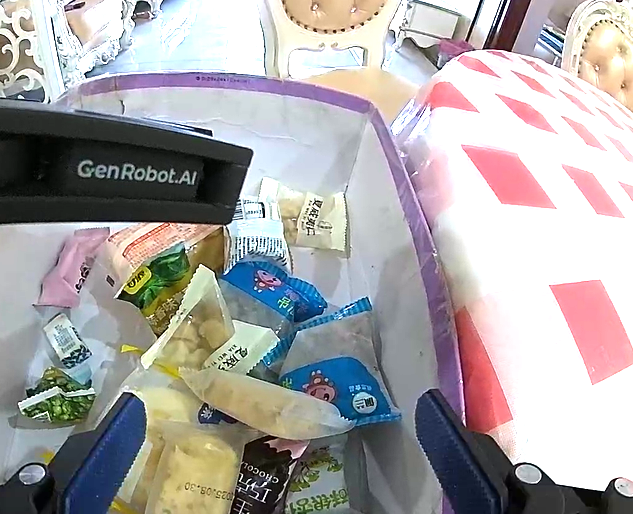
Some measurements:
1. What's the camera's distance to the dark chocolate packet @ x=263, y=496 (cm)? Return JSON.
{"result_cm": 16.2}
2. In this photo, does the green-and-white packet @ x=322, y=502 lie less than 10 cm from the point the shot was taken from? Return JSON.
{"result": false}
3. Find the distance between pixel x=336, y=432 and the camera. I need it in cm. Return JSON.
{"result_cm": 17.0}
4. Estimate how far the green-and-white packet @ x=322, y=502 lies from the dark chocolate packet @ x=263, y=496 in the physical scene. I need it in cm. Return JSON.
{"result_cm": 3.8}
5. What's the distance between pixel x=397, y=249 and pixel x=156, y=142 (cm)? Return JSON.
{"result_cm": 18.3}
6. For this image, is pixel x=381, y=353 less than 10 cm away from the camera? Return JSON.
{"result": false}
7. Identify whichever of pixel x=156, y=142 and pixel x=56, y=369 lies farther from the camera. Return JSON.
{"result": "pixel x=56, y=369"}
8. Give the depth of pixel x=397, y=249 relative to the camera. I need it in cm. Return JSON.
{"result_cm": 23.0}
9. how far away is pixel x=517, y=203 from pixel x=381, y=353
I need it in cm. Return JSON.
{"result_cm": 12.8}
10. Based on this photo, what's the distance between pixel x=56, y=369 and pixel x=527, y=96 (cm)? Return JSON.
{"result_cm": 52.6}
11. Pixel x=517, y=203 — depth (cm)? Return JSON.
{"result_cm": 20.9}
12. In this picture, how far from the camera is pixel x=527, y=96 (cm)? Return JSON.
{"result_cm": 37.0}
